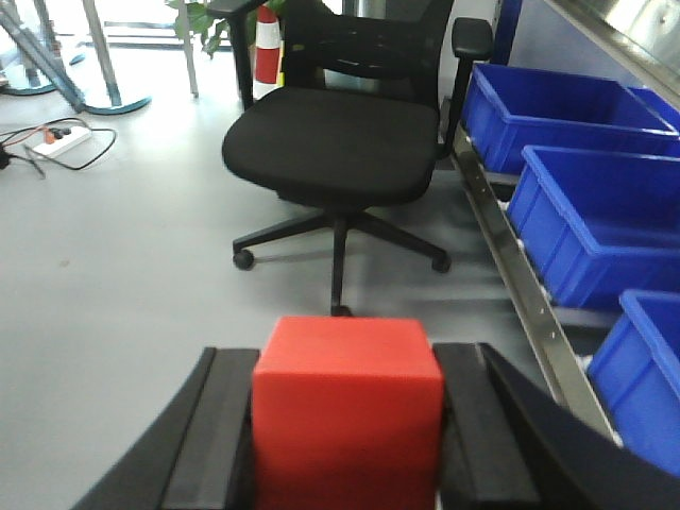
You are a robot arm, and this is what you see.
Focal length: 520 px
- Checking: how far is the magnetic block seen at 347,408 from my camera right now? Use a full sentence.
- The magnetic block seen at 347,408 is at a depth of 9 centimeters.
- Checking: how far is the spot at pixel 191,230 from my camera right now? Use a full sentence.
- The spot at pixel 191,230 is at a depth of 162 centimeters.
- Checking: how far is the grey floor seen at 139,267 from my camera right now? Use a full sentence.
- The grey floor seen at 139,267 is at a depth of 148 centimeters.
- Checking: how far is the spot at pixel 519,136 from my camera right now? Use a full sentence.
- The spot at pixel 519,136 is at a depth of 127 centimeters.
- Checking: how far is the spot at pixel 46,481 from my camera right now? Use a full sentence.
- The spot at pixel 46,481 is at a depth of 100 centimeters.
